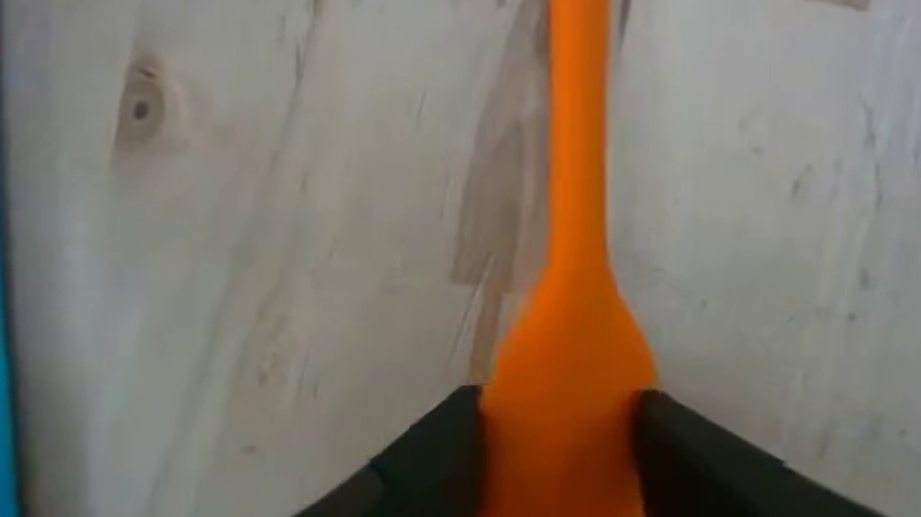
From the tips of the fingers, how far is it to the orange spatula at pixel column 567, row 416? approx. 0.4 inches
